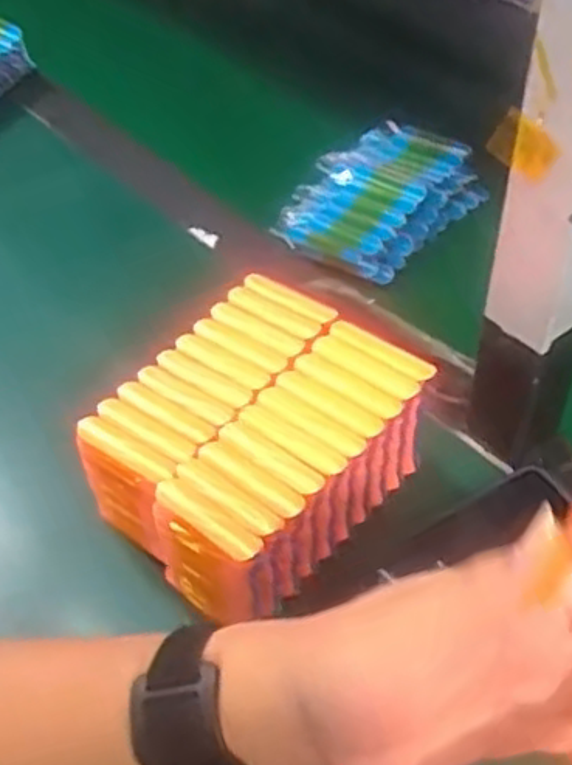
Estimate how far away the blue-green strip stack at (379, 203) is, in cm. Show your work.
Edges: (311, 257), (449, 140)
True size ≈ 13.7 cm
Size in pixels = √((449 - 311)² + (257 - 140)²) = 181 px
Focal length ≈ 940 px
Depth = focal length · true size / size in pixels = 940 · 13.7 / 181 = 71.1 cm
